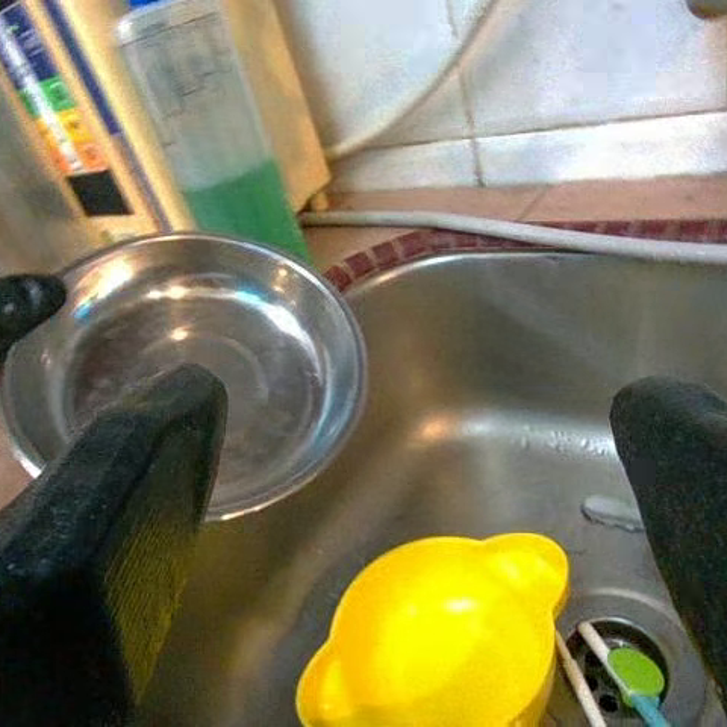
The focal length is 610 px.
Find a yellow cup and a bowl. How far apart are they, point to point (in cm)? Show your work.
Yellow cup: pixel (441, 639), depth ≈ 31.2 cm
Bowl: pixel (221, 303), depth ≈ 30.5 cm
Difference in the image plane ≈ 20.6 cm
Depth difference = 31.2 - 30.5 = 0.7 cm
Total distance = sqrt(difference in the image plane^2 + depth difference^2) = sqrt(20.6^2 + 0.7^2) = 20.6 cm
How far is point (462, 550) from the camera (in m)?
0.321
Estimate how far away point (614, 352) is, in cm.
36.3
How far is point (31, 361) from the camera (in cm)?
26.3
